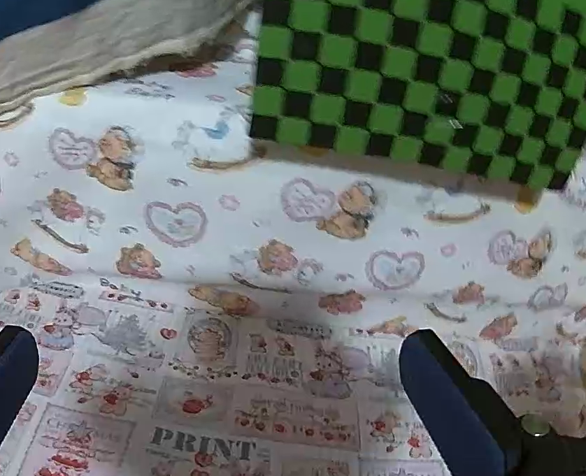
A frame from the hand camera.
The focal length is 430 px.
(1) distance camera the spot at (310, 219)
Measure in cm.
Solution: Approximately 23.5 cm.
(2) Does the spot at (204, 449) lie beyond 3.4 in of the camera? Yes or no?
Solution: Yes.
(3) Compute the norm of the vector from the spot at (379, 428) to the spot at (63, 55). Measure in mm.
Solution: Straight line: 272 mm.
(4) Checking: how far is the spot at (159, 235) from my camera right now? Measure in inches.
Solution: 9.5 in from the camera.
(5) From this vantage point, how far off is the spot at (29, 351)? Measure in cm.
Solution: 9.5 cm, roughly.
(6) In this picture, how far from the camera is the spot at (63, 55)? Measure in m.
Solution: Around 0.186 m.
